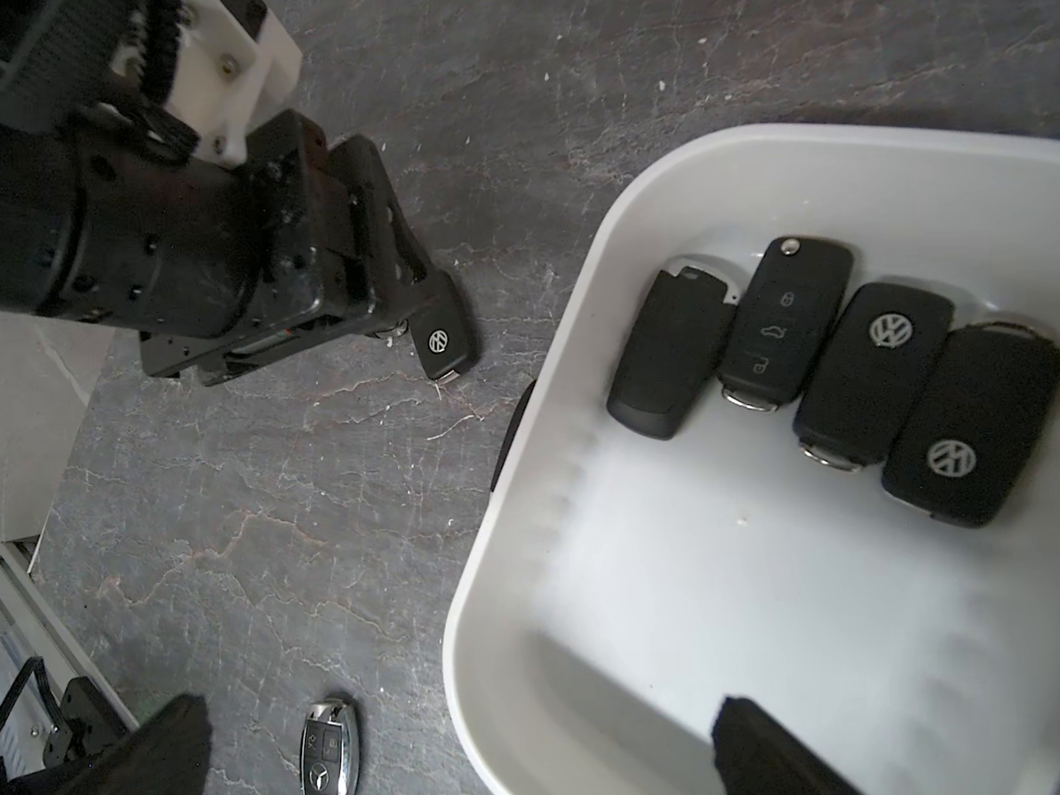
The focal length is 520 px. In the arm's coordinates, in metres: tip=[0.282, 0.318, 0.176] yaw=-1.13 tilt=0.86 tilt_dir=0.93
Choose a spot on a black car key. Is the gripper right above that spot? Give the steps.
Black car key: at (973, 426)
Going straight down, the gripper lands at: (643, 637)
Gap right in the image: about 0.117 m
Gap up in the image: about 0.070 m
Image right, in the arm's axes = (cos(yaw), sin(yaw)) = (cos(-1.13), sin(-1.13)) = (0.427, -0.904)
Image up, in the arm's axes = (-sin(yaw), cos(yaw)) = (0.904, 0.427)
Move = gap right * image right + gap up * image up = 0.117 * (0.427, -0.904) + 0.070 * (0.904, 0.427) = (0.113, -0.076) m
Target = tip + move = (0.282, 0.318) + (0.113, -0.076) = (0.395, 0.242) m
Length of the move = sqrt(0.113^2 + (-0.076)^2) = 0.136 m
Lined up (within 0.02 m)? 0.136 >= 0.02, so no
